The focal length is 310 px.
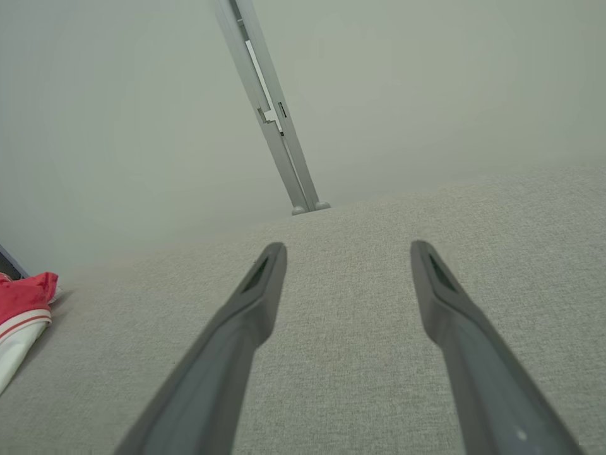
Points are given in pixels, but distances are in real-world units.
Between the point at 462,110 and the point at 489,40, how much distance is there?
141 mm

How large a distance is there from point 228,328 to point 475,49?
0.741m

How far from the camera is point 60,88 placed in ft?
2.537

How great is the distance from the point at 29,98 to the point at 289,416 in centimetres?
98.5

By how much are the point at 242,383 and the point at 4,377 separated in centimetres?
43.9

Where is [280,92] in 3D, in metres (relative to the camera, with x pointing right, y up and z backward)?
(-0.049, 0.301, -0.701)

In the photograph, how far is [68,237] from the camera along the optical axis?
101.1 cm

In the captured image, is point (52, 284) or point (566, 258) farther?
point (52, 284)

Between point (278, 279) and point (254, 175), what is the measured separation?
74.1 centimetres

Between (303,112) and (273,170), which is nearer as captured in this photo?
(303,112)

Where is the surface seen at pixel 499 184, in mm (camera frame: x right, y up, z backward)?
(254, 56, -377)

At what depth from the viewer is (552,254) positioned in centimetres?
24.4

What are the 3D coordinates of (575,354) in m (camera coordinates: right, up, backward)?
(0.170, -0.080, -0.174)

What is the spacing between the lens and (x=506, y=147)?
0.676 meters

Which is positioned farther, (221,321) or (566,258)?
(566,258)

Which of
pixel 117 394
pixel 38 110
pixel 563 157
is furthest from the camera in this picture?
pixel 38 110

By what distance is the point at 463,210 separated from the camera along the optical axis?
1.134ft

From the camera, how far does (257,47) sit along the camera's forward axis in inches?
26.14

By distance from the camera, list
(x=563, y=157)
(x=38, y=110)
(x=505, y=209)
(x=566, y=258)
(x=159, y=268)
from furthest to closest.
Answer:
(x=38, y=110), (x=563, y=157), (x=159, y=268), (x=505, y=209), (x=566, y=258)

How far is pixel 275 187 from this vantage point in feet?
2.705

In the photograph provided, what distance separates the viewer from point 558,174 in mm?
353

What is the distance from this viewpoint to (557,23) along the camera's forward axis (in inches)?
21.32

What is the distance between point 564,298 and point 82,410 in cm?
40.8
